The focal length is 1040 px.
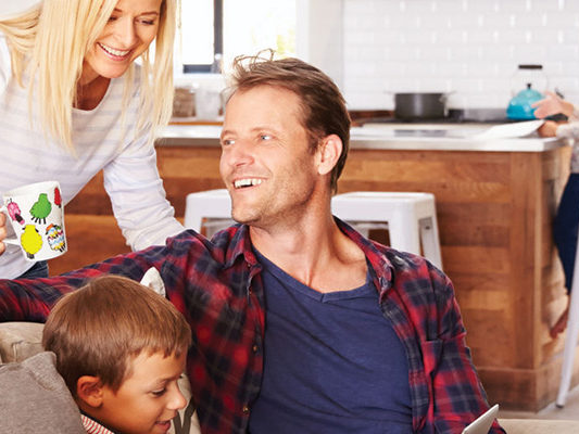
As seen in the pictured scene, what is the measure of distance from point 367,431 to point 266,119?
0.65 m

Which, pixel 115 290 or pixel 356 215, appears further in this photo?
pixel 356 215

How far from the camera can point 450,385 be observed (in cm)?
204

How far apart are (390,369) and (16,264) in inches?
31.9

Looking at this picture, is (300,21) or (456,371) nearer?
(456,371)

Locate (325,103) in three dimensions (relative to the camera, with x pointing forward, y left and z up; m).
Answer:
(2.17, -0.07, 0.24)

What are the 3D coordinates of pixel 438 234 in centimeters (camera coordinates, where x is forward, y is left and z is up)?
(412, -59, -7)

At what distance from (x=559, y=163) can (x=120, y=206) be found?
264 cm

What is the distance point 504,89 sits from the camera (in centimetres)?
691

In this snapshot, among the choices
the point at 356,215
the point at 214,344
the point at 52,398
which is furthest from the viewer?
the point at 356,215

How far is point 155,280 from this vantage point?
1.81m

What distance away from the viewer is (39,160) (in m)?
2.07

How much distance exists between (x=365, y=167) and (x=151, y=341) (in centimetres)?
285

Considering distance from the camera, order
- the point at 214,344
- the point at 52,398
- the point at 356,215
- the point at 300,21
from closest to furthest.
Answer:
the point at 52,398 < the point at 214,344 < the point at 356,215 < the point at 300,21

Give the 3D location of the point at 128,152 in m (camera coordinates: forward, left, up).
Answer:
(2.28, 0.35, 0.14)

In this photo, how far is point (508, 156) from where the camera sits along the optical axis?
13.3 ft

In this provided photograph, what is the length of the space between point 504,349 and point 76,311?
2991 mm

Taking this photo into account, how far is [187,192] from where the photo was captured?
14.5ft

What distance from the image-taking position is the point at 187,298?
1974 millimetres

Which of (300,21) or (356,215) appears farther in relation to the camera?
(300,21)

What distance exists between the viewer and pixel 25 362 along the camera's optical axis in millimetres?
1370

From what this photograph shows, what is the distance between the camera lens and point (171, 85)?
2.21 metres

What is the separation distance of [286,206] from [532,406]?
7.96 ft
